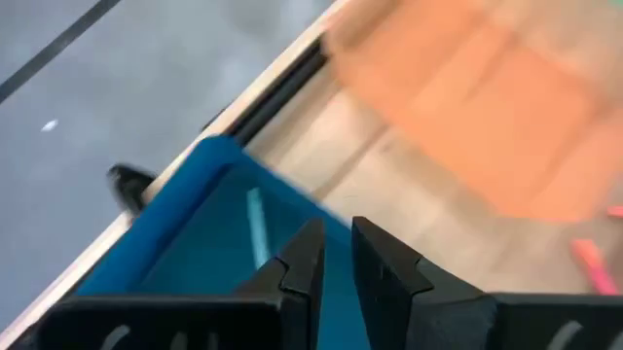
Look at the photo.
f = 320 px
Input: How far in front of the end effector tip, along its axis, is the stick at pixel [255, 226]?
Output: 6.6 inches
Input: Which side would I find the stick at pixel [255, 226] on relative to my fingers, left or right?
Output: left
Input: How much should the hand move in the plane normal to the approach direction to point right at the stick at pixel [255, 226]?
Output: left 2.6 inches, down 3.5 inches
